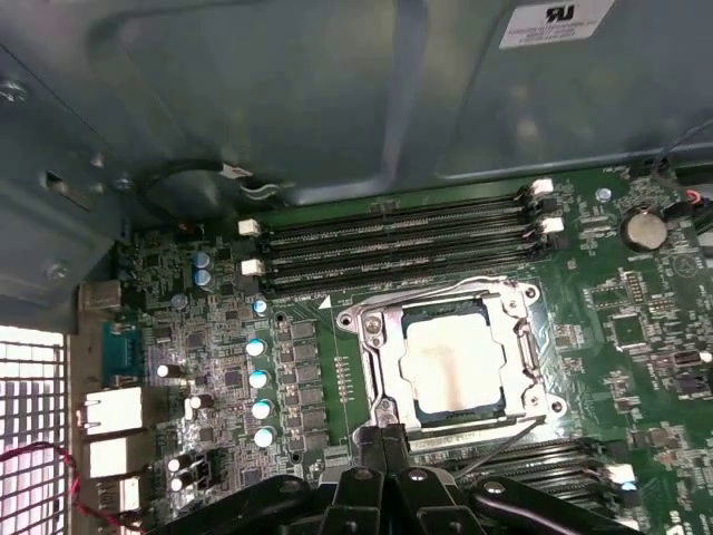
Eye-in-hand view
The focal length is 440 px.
The distance from the camera to the green motherboard seen at (x=624, y=323) is 22 centimetres.
The z-distance from the camera to point (x=647, y=99) is 18 centimetres.
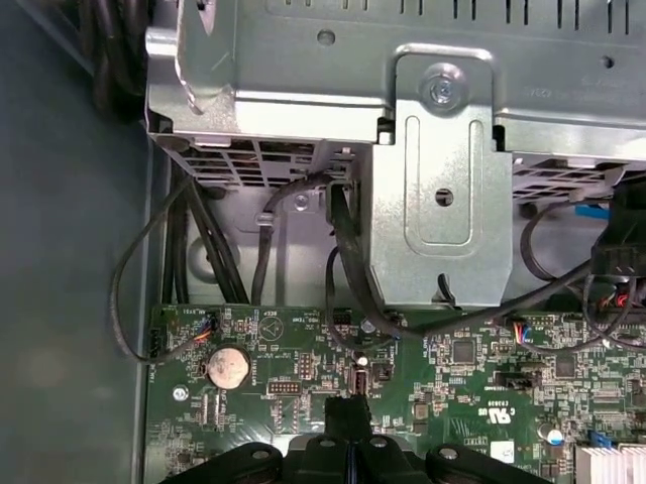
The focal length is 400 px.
The distance from the camera to the metal drive cage seen at (x=435, y=182) is 13 centimetres.
The z-distance from the camera to the coin battery seen at (x=227, y=367) is 20 centimetres.
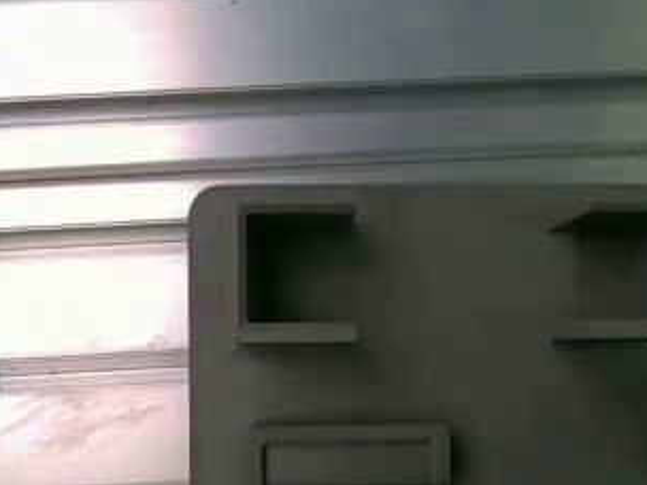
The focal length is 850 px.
The distance from the camera to the grey holder tray seen at (x=569, y=452) is 25 centimetres.
The z-distance from the camera to point (x=337, y=388) is 25 centimetres.
